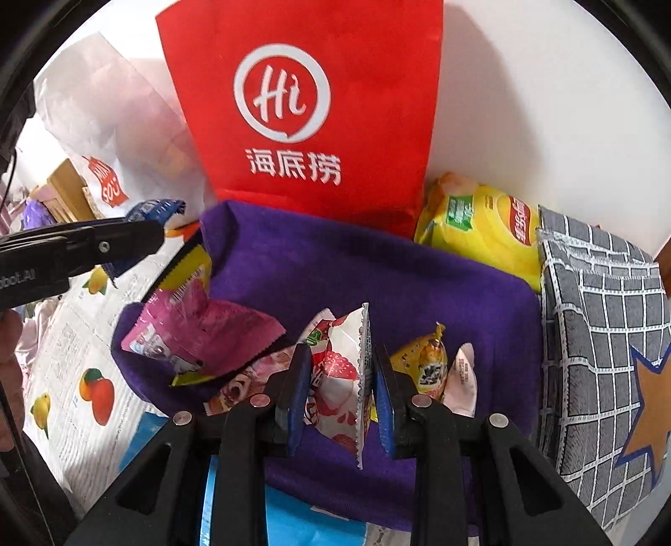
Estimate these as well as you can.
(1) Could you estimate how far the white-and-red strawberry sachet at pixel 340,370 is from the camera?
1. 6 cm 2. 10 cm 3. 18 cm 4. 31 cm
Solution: 2
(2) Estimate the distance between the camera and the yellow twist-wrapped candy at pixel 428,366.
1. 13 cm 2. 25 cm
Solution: 1
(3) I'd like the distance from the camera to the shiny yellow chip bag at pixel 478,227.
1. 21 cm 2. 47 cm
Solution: 1
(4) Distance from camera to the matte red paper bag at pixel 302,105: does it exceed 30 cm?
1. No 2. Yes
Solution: 1
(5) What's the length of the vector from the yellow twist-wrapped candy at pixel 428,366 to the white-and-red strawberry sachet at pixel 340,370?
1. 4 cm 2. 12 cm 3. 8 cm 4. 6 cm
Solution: 4
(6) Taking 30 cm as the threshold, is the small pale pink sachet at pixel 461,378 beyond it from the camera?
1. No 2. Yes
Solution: 1
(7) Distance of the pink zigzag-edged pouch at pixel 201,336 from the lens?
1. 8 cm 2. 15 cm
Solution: 2
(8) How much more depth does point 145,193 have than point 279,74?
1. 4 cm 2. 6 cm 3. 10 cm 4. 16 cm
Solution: 3
